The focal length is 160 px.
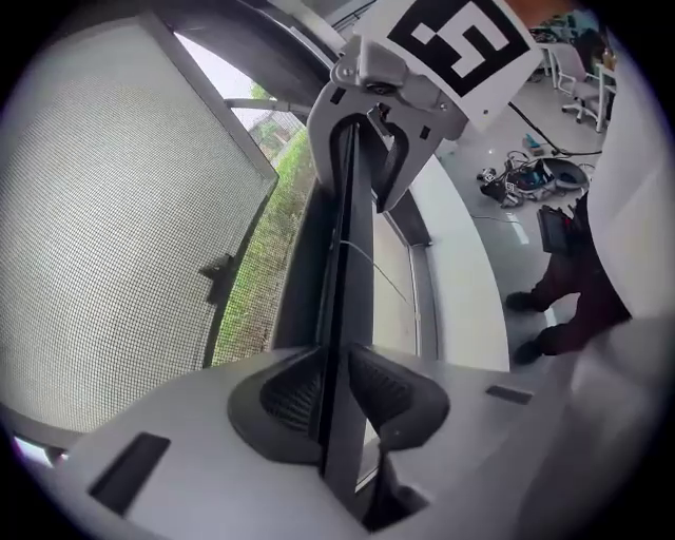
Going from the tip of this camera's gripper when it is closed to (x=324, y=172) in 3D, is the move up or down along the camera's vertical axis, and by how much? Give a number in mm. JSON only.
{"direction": "up", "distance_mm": 143}

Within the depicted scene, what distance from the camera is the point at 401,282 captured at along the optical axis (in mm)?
739

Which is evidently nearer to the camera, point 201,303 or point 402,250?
point 201,303

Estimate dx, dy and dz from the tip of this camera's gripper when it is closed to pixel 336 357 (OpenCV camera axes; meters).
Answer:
(-0.007, 0.016, 0.005)

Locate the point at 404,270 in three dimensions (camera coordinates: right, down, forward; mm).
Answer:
(348, 13, 774)

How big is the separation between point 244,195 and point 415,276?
0.797 m

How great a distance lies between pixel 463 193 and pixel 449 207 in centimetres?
54.1

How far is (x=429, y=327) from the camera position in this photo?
622 mm

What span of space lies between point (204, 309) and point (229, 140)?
1.559ft

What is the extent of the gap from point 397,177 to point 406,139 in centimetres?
3.5

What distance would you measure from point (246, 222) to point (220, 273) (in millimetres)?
156

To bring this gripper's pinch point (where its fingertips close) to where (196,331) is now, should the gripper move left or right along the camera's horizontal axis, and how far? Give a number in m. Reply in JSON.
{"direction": "left", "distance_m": 0.303}

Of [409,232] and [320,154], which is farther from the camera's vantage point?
[409,232]

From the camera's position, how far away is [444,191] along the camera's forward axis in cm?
85.0

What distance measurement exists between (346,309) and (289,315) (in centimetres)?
4.8

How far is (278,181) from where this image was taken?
1.610 feet

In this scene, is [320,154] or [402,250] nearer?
[320,154]

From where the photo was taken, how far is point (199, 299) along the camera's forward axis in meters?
0.280

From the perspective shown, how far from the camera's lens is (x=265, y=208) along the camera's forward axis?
1.449 ft

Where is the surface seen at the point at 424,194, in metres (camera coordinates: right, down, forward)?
(0.597, -0.496, 0.942)

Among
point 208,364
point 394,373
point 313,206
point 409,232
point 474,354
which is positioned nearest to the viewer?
point 394,373

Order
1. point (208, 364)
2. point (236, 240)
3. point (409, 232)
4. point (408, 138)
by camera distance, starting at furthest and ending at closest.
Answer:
point (409, 232) > point (236, 240) > point (208, 364) > point (408, 138)

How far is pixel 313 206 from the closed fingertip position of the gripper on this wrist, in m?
0.123

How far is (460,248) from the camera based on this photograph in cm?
67.8

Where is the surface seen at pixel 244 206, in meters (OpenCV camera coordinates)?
(-0.258, -0.174, 0.396)

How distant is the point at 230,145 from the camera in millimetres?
352

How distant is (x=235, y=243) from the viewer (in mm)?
357
